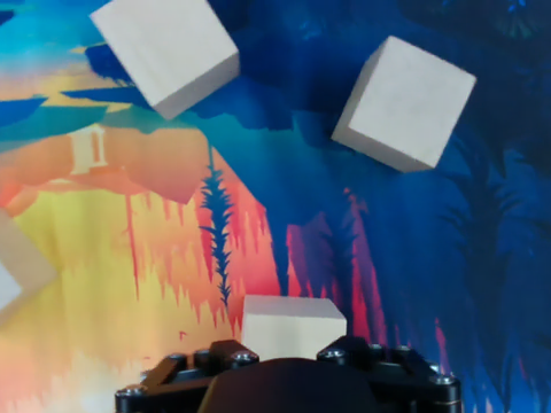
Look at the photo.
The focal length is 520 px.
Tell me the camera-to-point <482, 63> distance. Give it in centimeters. 37.1
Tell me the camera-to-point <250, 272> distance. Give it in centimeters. 36.2
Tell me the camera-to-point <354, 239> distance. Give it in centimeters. 36.5
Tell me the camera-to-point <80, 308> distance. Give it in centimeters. 35.4
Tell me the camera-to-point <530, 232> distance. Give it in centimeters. 37.4
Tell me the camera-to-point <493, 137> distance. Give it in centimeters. 37.2
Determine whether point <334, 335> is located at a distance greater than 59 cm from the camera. no
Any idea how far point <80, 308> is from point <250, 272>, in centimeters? 11.6
